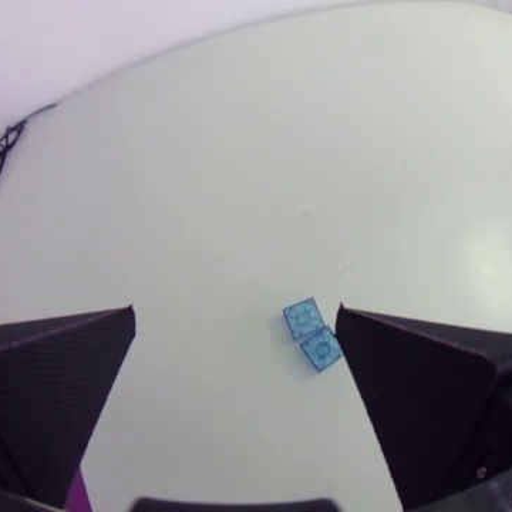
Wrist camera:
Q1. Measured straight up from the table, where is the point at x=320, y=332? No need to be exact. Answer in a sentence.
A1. It's 2 centimetres up.

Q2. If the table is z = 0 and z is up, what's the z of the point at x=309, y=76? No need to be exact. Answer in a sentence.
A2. Its height is 0 centimetres.

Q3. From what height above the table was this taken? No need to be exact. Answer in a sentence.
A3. The camera is at 31 centimetres.

